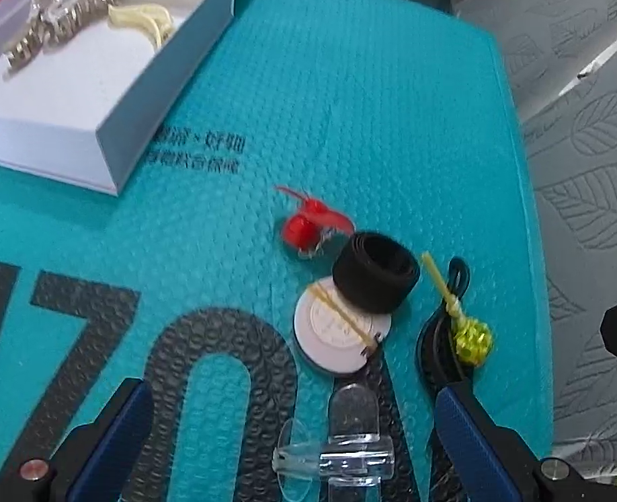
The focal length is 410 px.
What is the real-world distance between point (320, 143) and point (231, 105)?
0.074m

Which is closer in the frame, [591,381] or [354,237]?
[354,237]

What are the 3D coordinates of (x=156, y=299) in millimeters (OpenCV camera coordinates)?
(-85, 27, 219)

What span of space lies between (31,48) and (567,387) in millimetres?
584

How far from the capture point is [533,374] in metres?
0.229

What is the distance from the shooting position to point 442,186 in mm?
284

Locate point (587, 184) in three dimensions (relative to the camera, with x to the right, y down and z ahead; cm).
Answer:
(28.5, -7.1, 34.8)

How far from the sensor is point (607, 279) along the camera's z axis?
0.998ft

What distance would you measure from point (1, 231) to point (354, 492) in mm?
273

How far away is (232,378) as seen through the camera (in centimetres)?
20.7

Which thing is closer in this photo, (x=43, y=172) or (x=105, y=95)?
(x=43, y=172)

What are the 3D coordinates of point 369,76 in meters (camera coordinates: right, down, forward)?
(0.053, -0.149, 0.327)

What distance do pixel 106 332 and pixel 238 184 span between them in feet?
0.405

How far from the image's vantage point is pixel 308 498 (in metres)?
0.183

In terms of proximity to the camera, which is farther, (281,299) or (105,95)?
(105,95)

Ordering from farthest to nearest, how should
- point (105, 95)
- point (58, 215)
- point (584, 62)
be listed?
point (584, 62)
point (105, 95)
point (58, 215)

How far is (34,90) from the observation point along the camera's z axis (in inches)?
10.93

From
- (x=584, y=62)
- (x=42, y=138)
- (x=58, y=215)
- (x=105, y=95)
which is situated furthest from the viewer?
(x=584, y=62)

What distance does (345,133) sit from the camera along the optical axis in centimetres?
29.4

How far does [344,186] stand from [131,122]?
0.145 m

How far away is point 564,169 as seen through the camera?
0.377 m

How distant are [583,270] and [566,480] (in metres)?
0.341

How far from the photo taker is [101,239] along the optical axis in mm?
231
